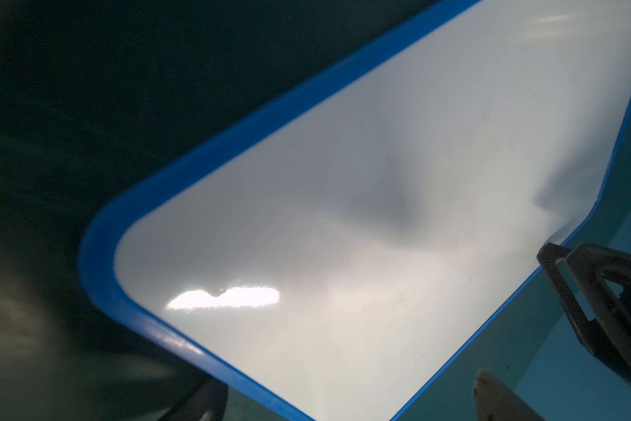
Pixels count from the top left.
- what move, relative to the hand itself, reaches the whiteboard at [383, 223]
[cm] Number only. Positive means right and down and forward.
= (+1.4, -4.2, +3.1)
